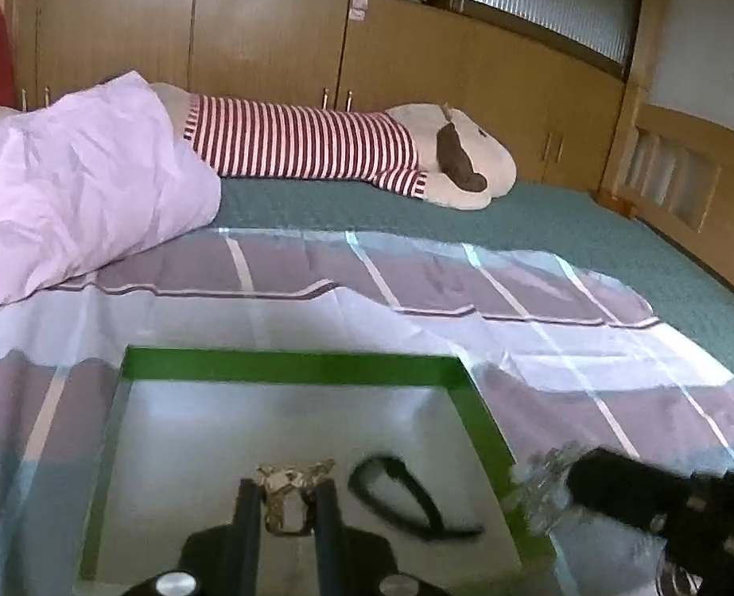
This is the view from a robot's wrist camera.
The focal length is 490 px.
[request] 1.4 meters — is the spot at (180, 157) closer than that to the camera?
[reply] Yes
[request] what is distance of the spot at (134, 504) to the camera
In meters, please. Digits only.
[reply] 0.291
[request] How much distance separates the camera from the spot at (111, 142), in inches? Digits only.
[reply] 23.5
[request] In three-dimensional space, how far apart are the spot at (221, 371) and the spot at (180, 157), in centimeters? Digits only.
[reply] 42.5
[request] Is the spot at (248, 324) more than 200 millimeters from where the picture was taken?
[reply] Yes
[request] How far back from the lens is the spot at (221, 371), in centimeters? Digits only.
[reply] 36.8
